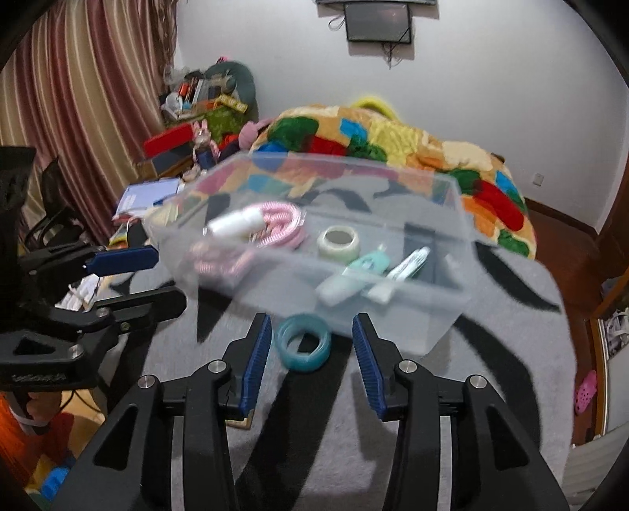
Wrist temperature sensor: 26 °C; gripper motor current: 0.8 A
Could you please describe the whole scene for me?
Black gripper jaws with blue tips reach toward a clear plastic container holding a few small items, including a pink coiled cord and a white ring-shaped roll. A teal ring lies in front of the container on grey and black patterned fabric. Behind it are a colourful blanket, a striped curtain, a pile of belongings and a pale wall.
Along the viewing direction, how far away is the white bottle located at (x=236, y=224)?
19.9cm
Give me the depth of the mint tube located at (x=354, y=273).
12.5cm
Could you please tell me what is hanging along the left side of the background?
A striped curtain.
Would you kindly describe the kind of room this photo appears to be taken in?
It appears to be a bedroom, with a bed covered in patterned bedding.
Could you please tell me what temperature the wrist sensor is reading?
The wrist temperature sensor is reading 26 °C.
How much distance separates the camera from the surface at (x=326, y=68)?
125.2cm
